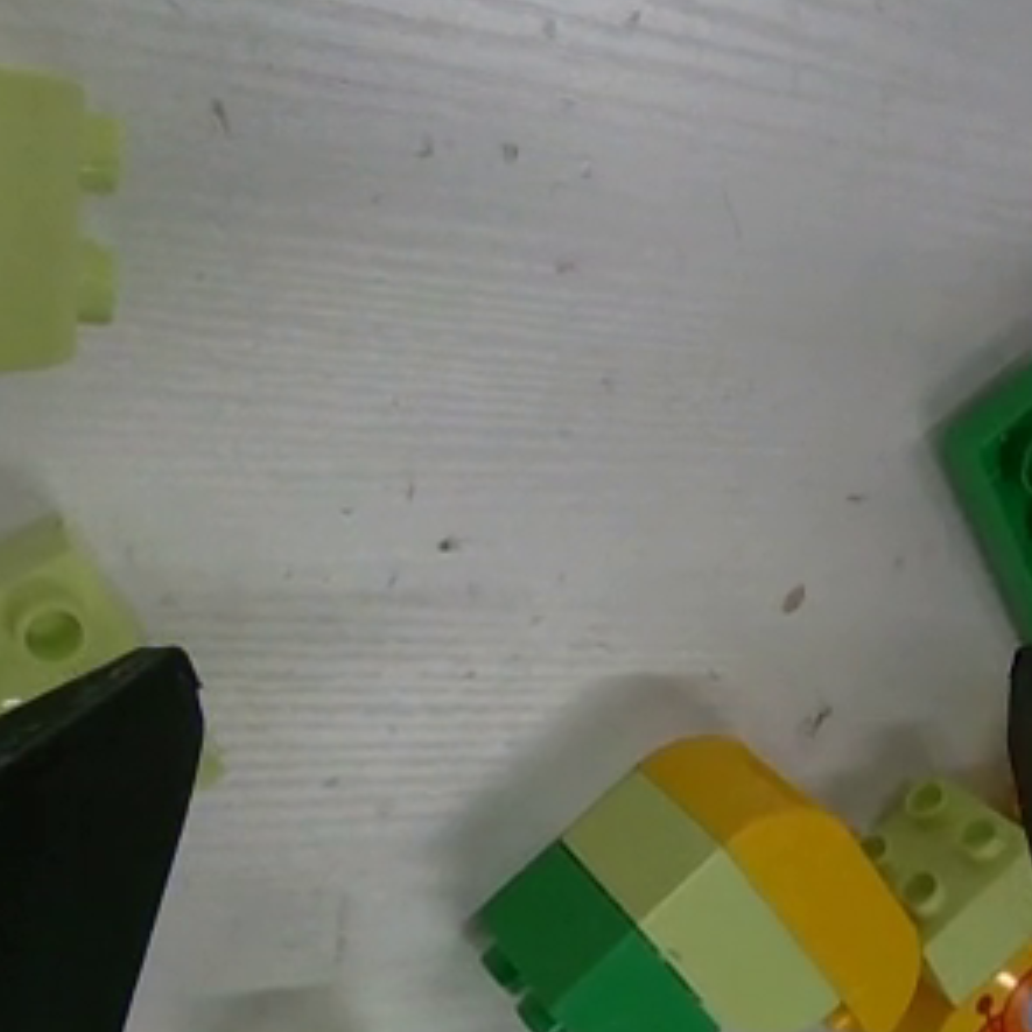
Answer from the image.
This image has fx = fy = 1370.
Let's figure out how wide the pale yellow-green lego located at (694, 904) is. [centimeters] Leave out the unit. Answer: 1.8
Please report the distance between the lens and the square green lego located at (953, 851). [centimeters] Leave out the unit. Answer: 26.9
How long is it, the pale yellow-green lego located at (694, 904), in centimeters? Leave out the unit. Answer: 5.3
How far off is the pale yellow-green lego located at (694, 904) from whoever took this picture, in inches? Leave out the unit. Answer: 8.9
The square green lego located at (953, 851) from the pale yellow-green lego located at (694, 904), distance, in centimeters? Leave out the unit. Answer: 6.8
